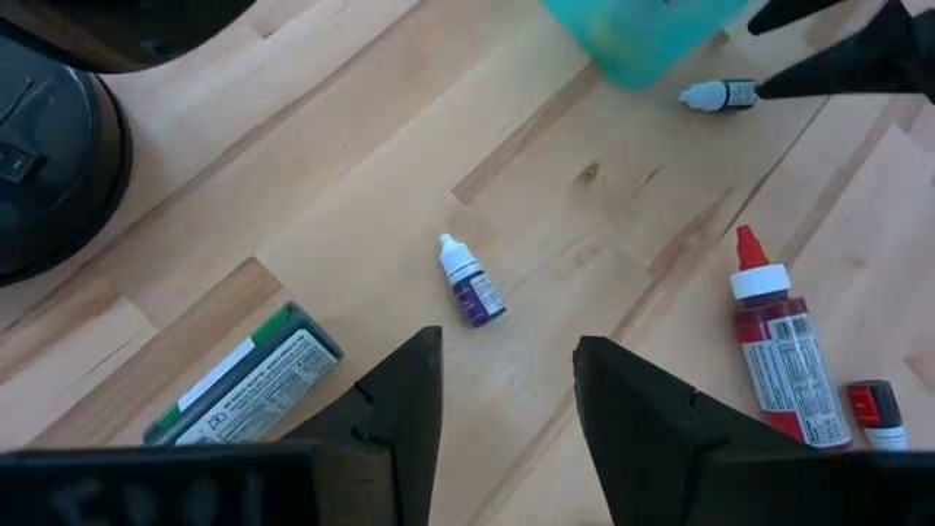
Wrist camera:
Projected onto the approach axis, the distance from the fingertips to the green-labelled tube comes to 2.4 in.
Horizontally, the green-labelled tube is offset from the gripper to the left.
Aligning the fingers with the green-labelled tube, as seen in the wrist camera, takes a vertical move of 1.9 in down.
